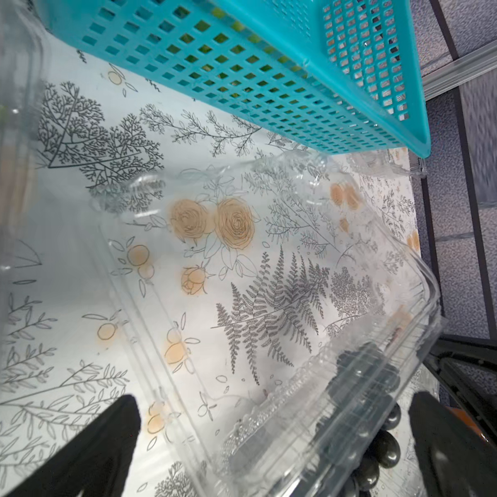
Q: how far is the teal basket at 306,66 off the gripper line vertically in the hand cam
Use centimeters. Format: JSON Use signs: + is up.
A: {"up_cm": 10.0}
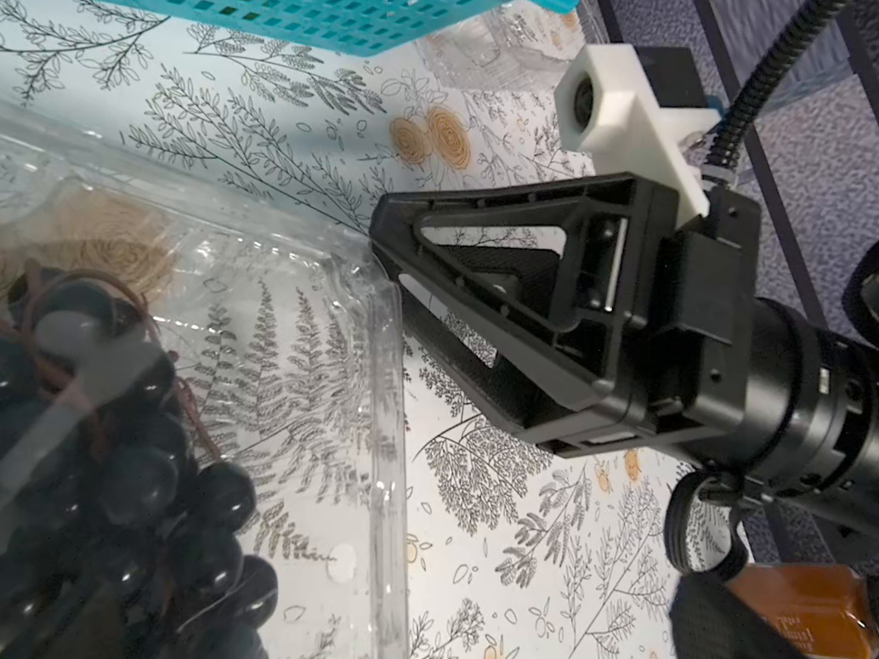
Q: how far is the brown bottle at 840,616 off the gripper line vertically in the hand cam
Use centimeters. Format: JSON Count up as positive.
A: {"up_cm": -25.7}
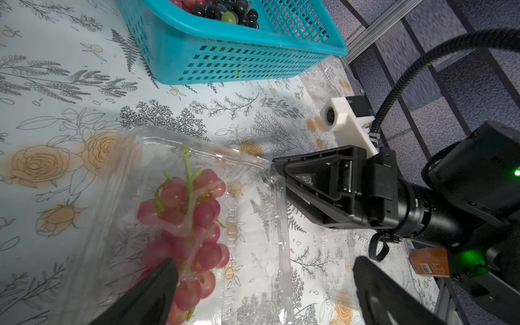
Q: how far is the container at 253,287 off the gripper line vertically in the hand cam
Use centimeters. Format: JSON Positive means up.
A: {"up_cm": -10.7}
